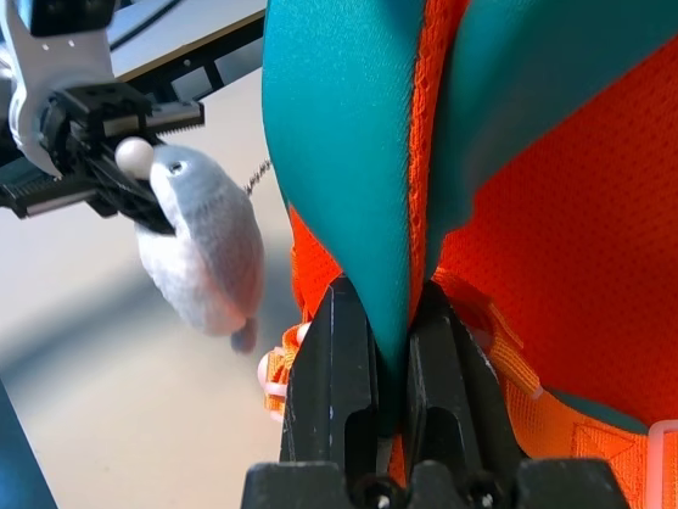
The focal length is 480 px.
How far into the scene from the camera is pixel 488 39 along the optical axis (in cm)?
8.1

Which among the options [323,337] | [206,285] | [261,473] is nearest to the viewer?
[261,473]

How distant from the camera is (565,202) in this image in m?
0.146

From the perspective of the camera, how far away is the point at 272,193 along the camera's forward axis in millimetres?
504

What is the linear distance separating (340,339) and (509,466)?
0.123ft

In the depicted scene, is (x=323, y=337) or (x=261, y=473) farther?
(x=323, y=337)

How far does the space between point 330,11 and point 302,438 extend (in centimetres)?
7.5

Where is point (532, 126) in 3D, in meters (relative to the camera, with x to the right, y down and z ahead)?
(0.040, -0.027, 0.100)

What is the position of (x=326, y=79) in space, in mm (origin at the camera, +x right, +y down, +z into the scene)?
(-2, -34, 95)

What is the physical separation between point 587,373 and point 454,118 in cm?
12.0

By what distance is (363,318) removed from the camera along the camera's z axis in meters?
0.100

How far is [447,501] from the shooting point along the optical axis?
60 mm

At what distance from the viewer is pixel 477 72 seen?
3.34 inches

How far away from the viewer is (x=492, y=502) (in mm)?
64

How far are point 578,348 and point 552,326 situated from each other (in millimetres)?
12

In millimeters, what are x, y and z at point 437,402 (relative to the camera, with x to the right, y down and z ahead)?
(17, 25, 81)

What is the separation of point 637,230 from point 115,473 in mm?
300

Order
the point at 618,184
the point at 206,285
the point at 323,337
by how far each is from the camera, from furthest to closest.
the point at 206,285, the point at 618,184, the point at 323,337

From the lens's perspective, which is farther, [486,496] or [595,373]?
[595,373]

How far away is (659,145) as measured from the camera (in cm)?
12.8

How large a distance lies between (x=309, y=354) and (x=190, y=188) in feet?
0.505

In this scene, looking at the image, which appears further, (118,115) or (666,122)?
(118,115)

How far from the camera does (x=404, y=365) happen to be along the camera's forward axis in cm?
10.0
